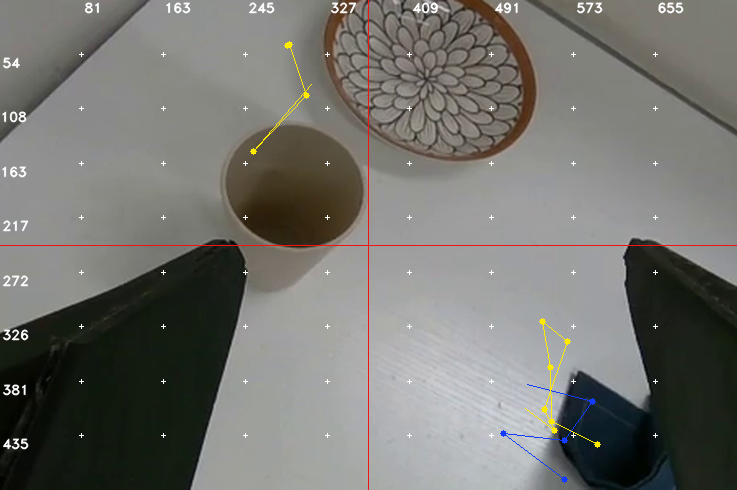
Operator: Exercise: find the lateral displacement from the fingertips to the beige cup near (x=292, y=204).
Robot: 11.6 cm left
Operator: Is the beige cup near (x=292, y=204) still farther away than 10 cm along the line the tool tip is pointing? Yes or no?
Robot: yes
